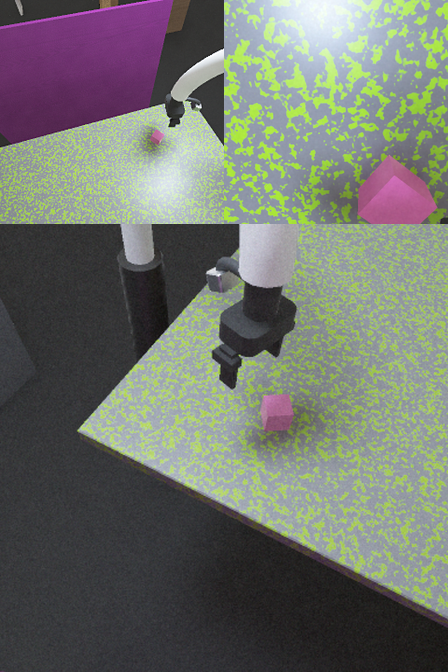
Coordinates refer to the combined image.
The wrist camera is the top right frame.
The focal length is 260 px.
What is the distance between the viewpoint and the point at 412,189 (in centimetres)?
16.4

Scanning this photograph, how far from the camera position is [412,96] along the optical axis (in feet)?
0.628

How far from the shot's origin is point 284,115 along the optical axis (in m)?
0.204

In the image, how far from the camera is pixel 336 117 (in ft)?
0.657

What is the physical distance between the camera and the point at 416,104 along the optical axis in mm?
192
